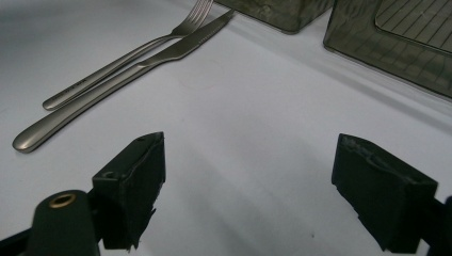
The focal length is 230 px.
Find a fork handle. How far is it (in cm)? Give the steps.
Pixel: (65, 96)
Edges: (43, 108), (172, 34)
Size in pixels = √((172 - 43)² + (108 - 34)²) = 149 px
Real size ≈ 12.9 cm
Depth = focal length × real size / size in pixels = 230 × 12.9 / 149 = 19.9 cm
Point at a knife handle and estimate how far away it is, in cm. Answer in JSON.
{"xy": [38, 132], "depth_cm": 16.5}
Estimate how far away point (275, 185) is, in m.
0.13
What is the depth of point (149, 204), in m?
0.08
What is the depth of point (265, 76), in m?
0.19
